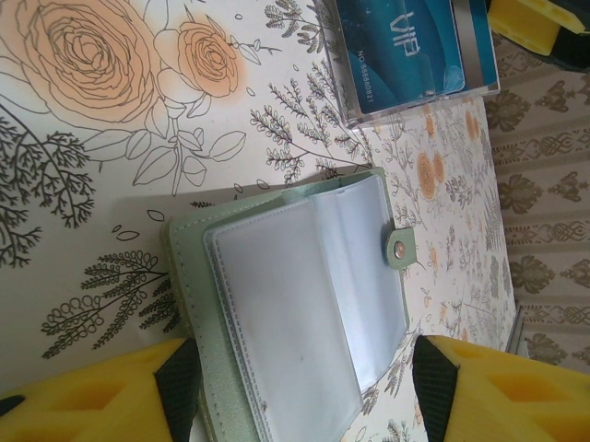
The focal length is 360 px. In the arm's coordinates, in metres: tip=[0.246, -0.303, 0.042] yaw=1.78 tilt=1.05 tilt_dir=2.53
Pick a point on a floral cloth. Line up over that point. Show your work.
Floral cloth: pixel (150, 110)
Where the gripper would land: (243, 345)
Error right in the image ≈ -0.027 m
Error up in the image ≈ 0.068 m
Image right, in the arm's axes = (cos(yaw), sin(yaw)) = (cos(1.78), sin(1.78)) = (-0.208, 0.978)
Image up, in the arm's axes = (-sin(yaw), cos(yaw)) = (-0.978, -0.208)
Move = error right × image right + error up × image up = -0.027 × (-0.208, 0.978) + 0.068 × (-0.978, -0.208) = (-0.061, -0.041) m
Target = tip + move = (0.246, -0.303) + (-0.061, -0.041) = (0.185, -0.344) m
Length of the move = √((-0.061)² + (-0.041)²) = 0.073 m
Lined up to begin with (within 0.02 m)? 0.073 ≥ 0.02, so no
